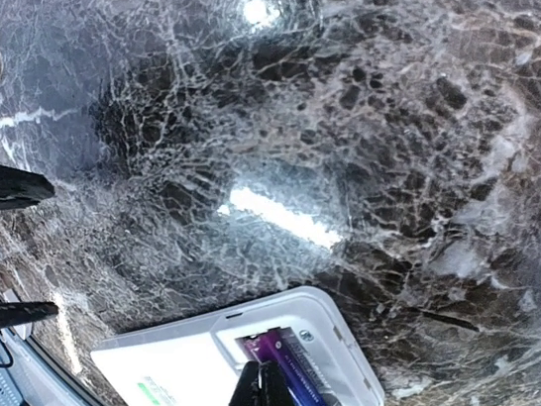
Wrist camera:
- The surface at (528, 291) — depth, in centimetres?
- 6.8 centimetres
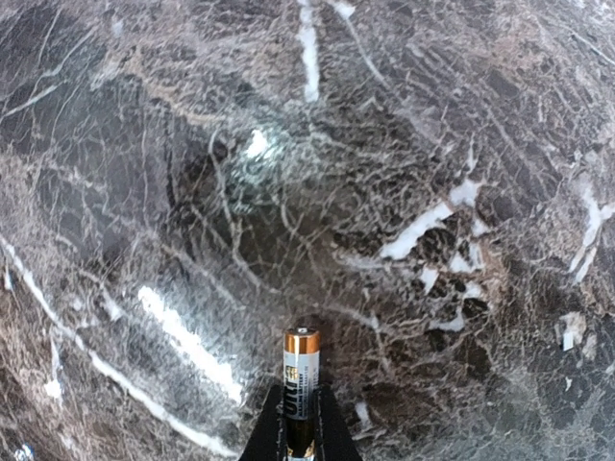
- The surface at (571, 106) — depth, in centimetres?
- 9.1 centimetres
